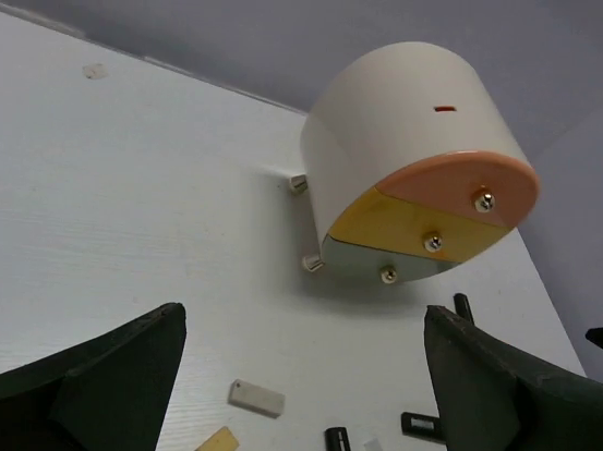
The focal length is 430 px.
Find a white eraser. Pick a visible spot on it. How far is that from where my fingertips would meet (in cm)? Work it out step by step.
Where the fingertips would meet: at (302, 313), depth ~ 14.9 cm
White eraser: at (250, 397), depth ~ 41.2 cm
Forward = object depth - fingertip depth = 41.2 - 14.9 = 26.3 cm
Right of the fingertips ~ -6.0 cm
Down from the fingertips ~ 11.0 cm
Total distance = sqrt(forward**2 + right**2 + down**2) = sqrt(26.3**2 + (-6.0)**2 + 11.0**2) = 29.1 cm
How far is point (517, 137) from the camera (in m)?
0.903
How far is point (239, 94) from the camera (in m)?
0.646
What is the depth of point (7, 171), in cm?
40.4
